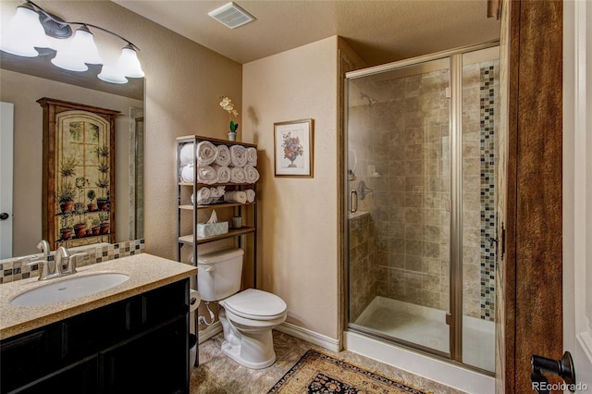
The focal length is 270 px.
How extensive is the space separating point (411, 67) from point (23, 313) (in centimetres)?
257

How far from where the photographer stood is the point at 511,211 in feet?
2.48

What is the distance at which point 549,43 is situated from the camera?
0.66m

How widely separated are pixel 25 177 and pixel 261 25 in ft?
5.70

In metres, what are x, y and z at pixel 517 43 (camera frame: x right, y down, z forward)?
(0.59, -0.41, 0.73)

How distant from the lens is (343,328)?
2271 millimetres

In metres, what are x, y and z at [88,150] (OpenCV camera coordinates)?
(-1.25, -0.28, 1.65)

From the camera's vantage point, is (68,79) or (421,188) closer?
(68,79)

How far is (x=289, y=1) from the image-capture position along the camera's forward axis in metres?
1.76

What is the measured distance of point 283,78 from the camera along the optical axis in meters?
2.45

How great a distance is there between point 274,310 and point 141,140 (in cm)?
152

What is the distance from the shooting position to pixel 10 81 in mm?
1377

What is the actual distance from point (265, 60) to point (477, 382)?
2.96 meters

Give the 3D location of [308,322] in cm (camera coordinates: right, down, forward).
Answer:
(11, 108, 237)

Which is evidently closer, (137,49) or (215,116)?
(137,49)

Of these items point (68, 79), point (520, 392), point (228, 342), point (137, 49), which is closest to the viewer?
point (520, 392)

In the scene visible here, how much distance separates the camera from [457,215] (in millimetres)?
1909

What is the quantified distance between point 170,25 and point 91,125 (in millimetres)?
952

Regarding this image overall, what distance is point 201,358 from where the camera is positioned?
2.10m

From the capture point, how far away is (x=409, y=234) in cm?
259

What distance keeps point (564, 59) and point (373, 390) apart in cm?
196

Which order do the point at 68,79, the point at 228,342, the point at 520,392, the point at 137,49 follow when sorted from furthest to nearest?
the point at 228,342
the point at 137,49
the point at 68,79
the point at 520,392

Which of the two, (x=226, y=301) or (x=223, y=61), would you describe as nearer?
(x=226, y=301)
